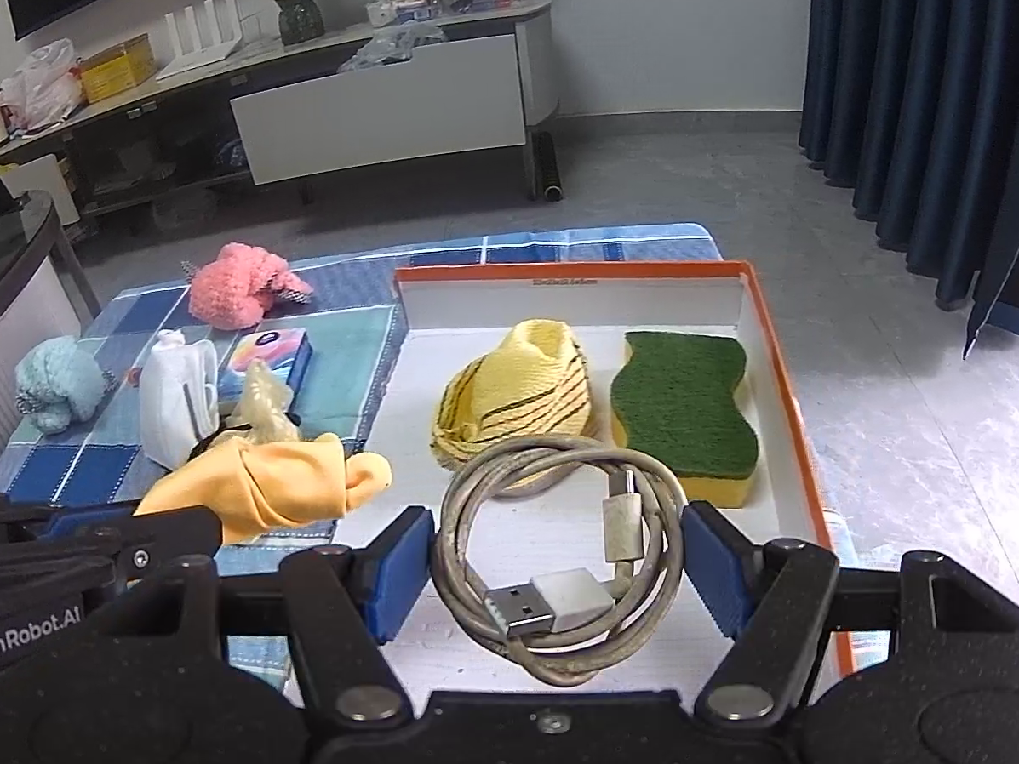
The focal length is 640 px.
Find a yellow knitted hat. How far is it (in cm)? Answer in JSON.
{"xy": [521, 396], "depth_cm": 28.8}
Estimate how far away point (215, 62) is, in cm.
125.5
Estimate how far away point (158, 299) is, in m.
0.51
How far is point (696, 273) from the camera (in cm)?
38.2
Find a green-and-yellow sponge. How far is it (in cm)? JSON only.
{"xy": [683, 409], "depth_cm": 30.9}
